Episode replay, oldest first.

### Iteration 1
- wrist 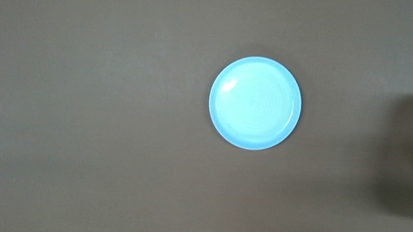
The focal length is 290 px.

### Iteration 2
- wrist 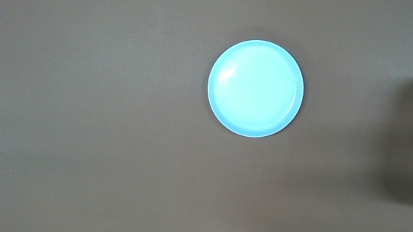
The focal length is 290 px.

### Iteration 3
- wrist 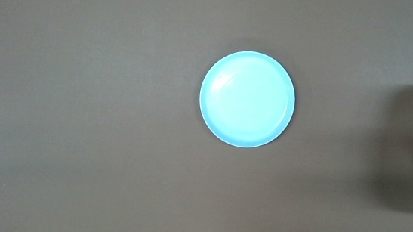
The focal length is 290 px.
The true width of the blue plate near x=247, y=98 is 19 centimeters.
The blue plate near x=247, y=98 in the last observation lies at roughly 58 centimeters from the camera.
